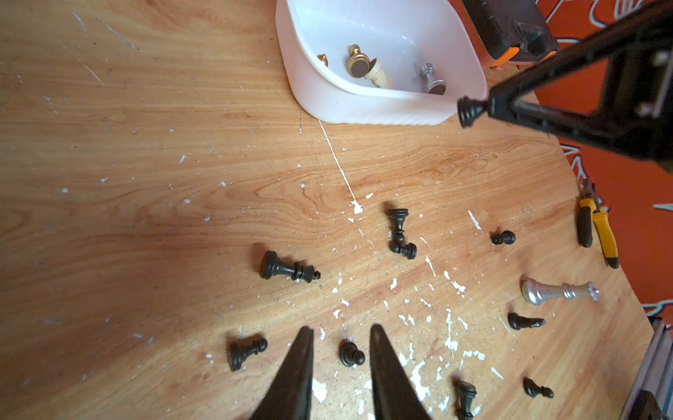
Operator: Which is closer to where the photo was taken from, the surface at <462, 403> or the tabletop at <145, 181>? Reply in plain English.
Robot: Closer: the tabletop at <145, 181>
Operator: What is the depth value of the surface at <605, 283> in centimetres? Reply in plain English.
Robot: Roughly 41.3cm.
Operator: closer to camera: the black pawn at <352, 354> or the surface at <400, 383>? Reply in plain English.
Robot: The surface at <400, 383> sits closer.
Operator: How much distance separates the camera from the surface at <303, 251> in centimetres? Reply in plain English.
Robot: Somewhere near 19.7cm.
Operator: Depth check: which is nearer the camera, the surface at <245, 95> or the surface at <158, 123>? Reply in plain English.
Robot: The surface at <158, 123> is closer.
